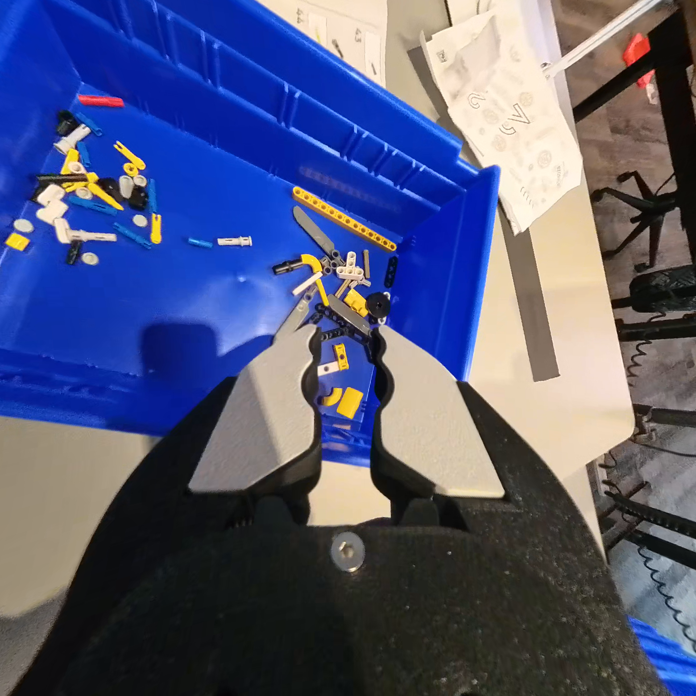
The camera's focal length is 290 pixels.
The depth of the torn paper bag seen at (508, 113) is 33.6 cm.
The 3D distance between the point at (387, 199) and the torn paper bag seen at (508, 113) comes to 23.1 cm.
The long yellow beam seen at (344, 218) is at a depth of 25.8 cm.
The estimated depth of the point at (169, 15) from the camera is 15.2 cm.
The depth of the blue bin seen at (188, 301) is 21.3 cm.
The distance between the lens and the red axle seen at (100, 100) is 19.6 cm.
The long yellow beam seen at (344, 218) and the red axle seen at (100, 100) sit about 18.2 cm from each other.
Between the point at (392, 14) and the point at (582, 460), the more distant from the lens is the point at (582, 460).
